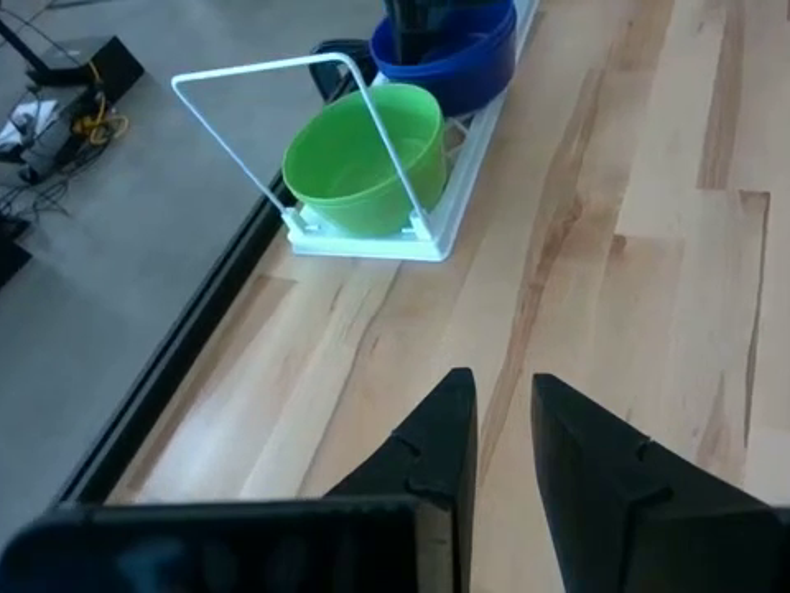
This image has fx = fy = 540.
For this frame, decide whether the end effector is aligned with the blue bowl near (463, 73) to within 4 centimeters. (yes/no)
no
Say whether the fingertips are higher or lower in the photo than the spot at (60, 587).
higher
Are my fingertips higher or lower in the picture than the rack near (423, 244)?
lower
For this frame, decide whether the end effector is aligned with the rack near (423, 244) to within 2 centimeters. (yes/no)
no
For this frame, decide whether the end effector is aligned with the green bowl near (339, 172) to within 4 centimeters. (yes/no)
no
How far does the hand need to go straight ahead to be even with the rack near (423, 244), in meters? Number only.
0.265
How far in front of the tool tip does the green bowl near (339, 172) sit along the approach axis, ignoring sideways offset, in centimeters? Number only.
33.6
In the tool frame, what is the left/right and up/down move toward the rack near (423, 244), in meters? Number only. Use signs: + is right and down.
-0.035, 0.034
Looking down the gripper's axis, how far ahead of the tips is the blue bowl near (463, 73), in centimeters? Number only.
33.8
